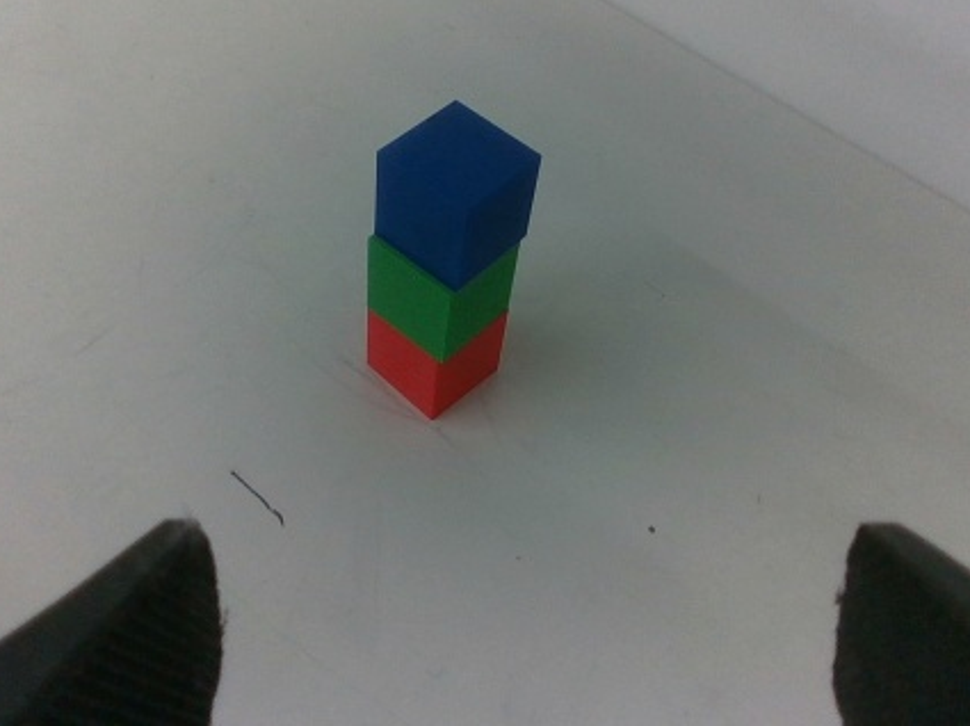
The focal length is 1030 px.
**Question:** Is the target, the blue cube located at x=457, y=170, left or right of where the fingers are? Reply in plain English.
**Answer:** Measured against the claw, the blue cube located at x=457, y=170 lies left.

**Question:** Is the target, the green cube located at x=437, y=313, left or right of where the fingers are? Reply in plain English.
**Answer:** Measured against the claw, the green cube located at x=437, y=313 lies left.

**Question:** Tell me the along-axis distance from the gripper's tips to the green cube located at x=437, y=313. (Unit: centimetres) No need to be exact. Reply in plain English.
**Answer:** The forward distance from the fingertips along the gripper's axis to the green cube located at x=437, y=313 is 34 centimetres.

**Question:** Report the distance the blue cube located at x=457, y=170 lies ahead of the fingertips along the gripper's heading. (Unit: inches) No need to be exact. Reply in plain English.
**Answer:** Counting only the direction the gripper points, the blue cube located at x=457, y=170 is ahead of the jaw tips by 12 inches.

